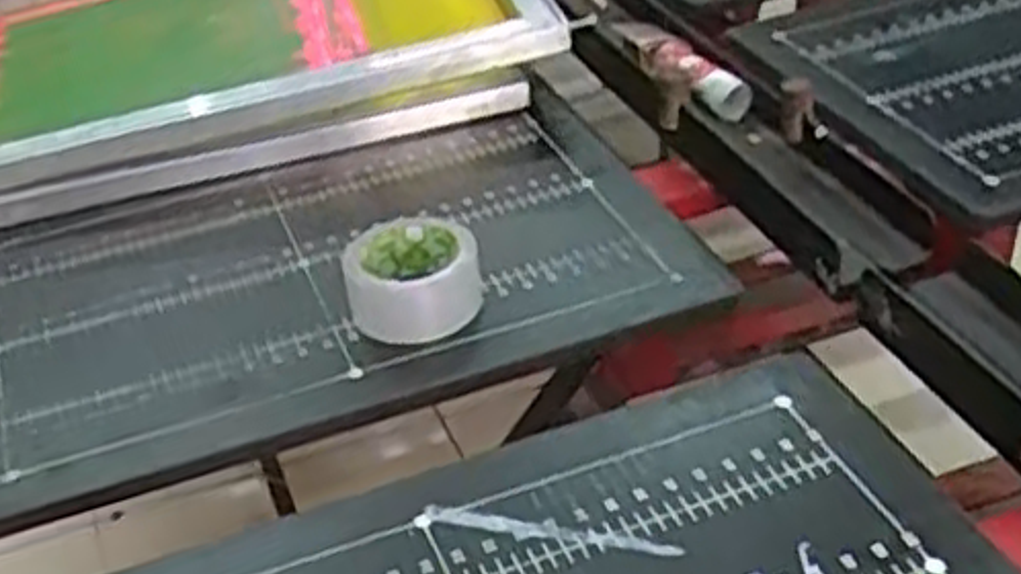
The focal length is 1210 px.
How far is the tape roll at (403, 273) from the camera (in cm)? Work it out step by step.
Edges: (342, 280), (482, 280)
True size: about 10.4 cm
Size in the image = 482 - 342 = 140 px
Distance = focal length * true size / size in the image = 1210 * 10.4 / 140 = 89.9 cm
